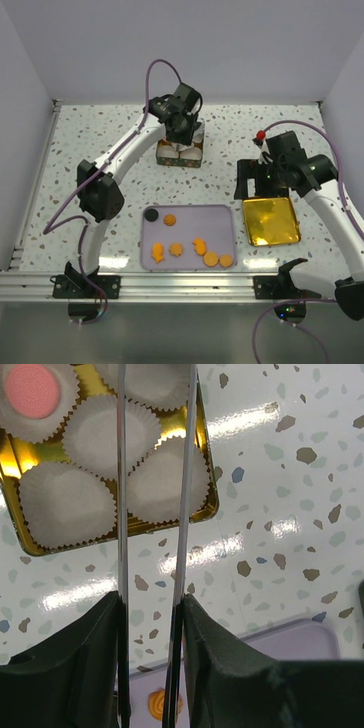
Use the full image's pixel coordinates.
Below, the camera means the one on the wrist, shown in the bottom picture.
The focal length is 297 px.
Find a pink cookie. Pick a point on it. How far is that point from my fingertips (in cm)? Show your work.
Where the fingertips would meet: at (150, 597), depth ~ 14.8 cm
Pink cookie: at (32, 387), depth ~ 24.7 cm
Forward = object depth - fingertip depth = 24.7 - 14.8 = 9.9 cm
Right of the fingertips ~ -10.6 cm
Down from the fingertips ~ -16.0 cm
Straight-line distance = sqrt(forward**2 + right**2 + down**2) = sqrt(9.9**2 + (-10.6)**2 + (-16.0)**2) = 21.6 cm
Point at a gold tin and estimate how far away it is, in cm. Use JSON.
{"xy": [204, 508], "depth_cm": 26.4}
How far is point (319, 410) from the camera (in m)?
0.282
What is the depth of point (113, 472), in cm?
25.6
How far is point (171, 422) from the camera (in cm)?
25.1
